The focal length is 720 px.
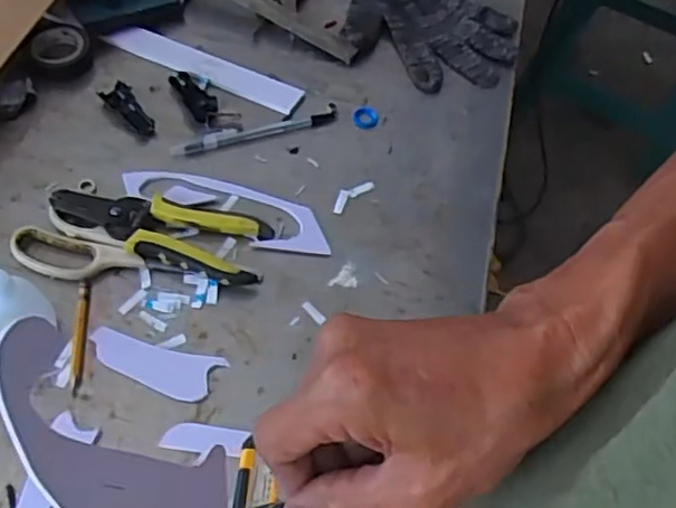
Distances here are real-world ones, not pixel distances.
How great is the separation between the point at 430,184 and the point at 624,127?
3.622ft

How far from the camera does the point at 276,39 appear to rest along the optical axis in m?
0.708

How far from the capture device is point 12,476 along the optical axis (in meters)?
0.470

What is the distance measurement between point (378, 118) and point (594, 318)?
1.388 feet

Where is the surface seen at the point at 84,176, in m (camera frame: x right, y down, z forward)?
(-0.212, -0.065, 0.600)

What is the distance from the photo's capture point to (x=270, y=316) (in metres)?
0.549

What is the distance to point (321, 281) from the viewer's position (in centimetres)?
56.9

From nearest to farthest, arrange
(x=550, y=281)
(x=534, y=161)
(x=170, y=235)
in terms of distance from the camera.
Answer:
(x=550, y=281) → (x=170, y=235) → (x=534, y=161)

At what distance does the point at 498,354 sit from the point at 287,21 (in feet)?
1.742

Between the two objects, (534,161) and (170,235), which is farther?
(534,161)

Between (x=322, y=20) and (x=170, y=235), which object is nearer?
(x=170, y=235)

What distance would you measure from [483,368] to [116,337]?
342 millimetres

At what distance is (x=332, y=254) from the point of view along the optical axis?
0.582 meters

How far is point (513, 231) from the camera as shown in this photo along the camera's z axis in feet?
5.037

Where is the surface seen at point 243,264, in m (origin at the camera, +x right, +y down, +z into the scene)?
(-0.075, 0.008, 0.570)

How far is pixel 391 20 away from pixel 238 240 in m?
0.300

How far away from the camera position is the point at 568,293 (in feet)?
0.946

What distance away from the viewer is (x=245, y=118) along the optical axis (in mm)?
653

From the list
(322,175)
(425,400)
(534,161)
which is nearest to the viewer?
(425,400)

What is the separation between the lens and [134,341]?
52.5 cm

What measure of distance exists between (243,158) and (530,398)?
422 mm

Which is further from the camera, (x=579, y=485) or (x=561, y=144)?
(x=561, y=144)

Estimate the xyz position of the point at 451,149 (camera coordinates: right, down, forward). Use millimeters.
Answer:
(103, -94, 655)
